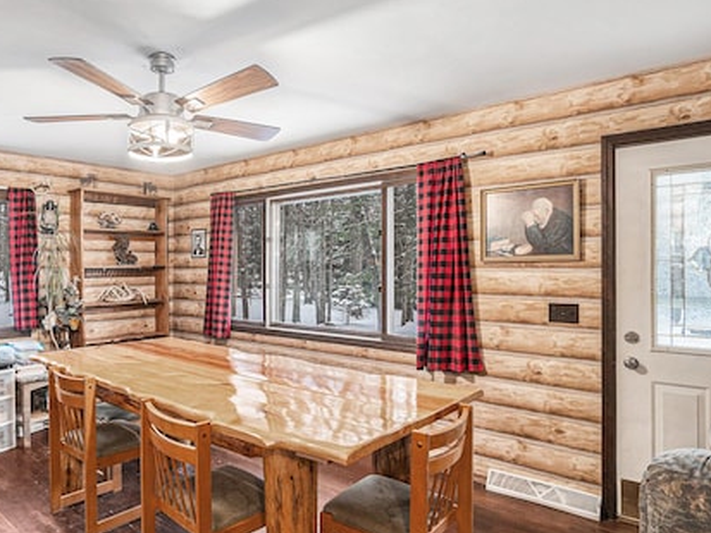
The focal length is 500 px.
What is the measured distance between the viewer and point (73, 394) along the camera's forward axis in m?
2.42

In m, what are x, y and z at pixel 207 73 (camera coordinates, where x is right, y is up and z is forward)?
(-0.83, 1.08, 2.73)

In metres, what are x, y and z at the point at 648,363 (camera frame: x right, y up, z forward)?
(1.61, -0.55, 3.11)

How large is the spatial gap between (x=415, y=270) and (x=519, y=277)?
0.77 m

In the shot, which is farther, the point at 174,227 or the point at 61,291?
the point at 174,227

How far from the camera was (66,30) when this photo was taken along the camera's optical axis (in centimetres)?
217

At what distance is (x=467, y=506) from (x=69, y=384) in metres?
2.02

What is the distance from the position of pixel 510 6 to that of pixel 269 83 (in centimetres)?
107

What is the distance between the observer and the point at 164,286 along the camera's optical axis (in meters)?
5.39

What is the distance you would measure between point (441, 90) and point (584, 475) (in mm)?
2472

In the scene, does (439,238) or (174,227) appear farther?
(174,227)

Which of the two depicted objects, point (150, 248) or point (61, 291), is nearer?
point (61, 291)

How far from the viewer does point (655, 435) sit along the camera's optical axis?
10.1 feet

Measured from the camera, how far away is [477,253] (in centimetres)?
363

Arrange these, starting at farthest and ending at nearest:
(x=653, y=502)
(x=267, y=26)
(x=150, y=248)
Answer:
(x=150, y=248)
(x=267, y=26)
(x=653, y=502)

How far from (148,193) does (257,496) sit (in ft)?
13.8

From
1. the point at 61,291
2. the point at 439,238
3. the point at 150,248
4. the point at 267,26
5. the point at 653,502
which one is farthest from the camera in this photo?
the point at 150,248

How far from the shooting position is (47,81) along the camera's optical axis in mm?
2722

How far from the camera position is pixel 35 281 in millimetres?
4307

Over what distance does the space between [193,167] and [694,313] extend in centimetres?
445

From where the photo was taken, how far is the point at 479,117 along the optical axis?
3604 millimetres

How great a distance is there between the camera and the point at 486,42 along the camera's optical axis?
8.56 ft

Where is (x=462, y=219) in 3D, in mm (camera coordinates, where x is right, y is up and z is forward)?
(702, 324, 3612)
